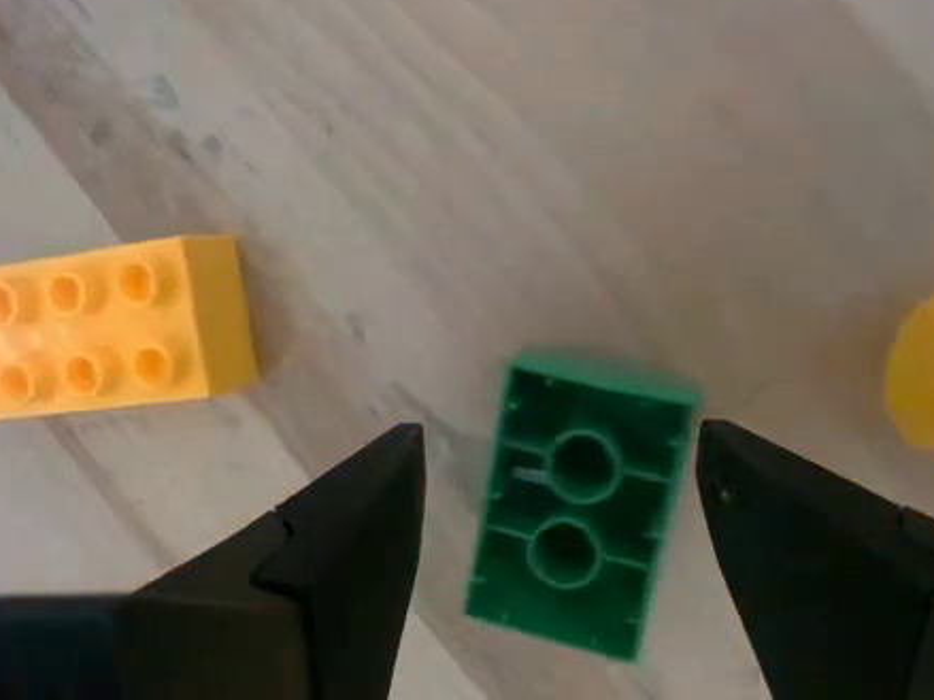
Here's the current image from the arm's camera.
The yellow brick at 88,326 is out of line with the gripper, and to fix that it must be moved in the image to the right.
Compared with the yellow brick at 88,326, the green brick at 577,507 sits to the right in the photo.
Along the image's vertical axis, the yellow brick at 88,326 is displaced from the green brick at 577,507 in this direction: up.
